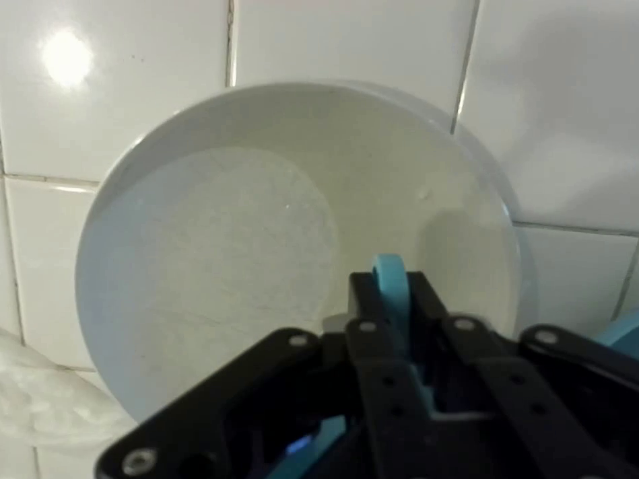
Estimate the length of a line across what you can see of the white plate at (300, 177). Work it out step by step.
True size ≈ 19.9 cm
Edge pixels: (76, 279), (489, 183)
Size in pixels = √((489 - 76)² + (279 - 183)²) = 424 px
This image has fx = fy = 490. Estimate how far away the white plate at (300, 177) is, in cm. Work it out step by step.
Distance = focal length · true size / size in pixels = 490 · 19.9 / 424 = 23.0 cm
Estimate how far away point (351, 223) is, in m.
0.25
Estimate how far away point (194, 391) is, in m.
0.10
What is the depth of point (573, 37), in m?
0.23
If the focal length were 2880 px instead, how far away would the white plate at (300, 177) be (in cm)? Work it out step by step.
Distance = focal length · true size / size in pixels = 2880 · 19.9 / 424 = 135.2 cm
